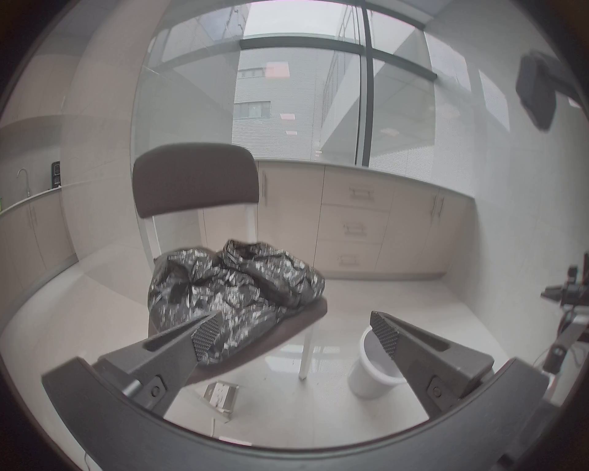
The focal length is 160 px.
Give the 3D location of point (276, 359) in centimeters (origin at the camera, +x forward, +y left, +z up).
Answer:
(57.9, 7.7, -53.6)

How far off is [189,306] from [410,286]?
143.0 cm

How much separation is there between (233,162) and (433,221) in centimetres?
127.1

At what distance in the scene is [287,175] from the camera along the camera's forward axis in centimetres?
86.0

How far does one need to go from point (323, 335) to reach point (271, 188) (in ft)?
2.757

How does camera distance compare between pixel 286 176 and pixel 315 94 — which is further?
pixel 315 94

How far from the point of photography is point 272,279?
0.320 meters

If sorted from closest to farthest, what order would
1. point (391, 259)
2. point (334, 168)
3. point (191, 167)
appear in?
point (191, 167) → point (334, 168) → point (391, 259)

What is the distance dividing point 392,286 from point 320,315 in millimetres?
1055

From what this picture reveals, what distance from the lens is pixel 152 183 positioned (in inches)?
12.70

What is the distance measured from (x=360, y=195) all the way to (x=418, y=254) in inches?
26.28

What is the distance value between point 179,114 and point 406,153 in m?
1.759

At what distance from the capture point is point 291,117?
1.173 meters

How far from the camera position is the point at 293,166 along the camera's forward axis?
2.753ft

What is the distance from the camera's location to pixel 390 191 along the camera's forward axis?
857 mm

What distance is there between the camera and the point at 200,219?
38.27 inches

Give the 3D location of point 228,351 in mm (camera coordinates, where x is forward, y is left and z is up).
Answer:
(198, 101, -176)

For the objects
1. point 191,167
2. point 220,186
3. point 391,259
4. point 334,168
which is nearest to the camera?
point 191,167

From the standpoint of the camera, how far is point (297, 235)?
989 mm

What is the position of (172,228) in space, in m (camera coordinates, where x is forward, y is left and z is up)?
(0.726, 0.655, 0.042)

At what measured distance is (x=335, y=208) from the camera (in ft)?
3.002

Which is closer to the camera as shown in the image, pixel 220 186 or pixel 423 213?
pixel 220 186

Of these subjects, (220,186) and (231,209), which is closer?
(220,186)
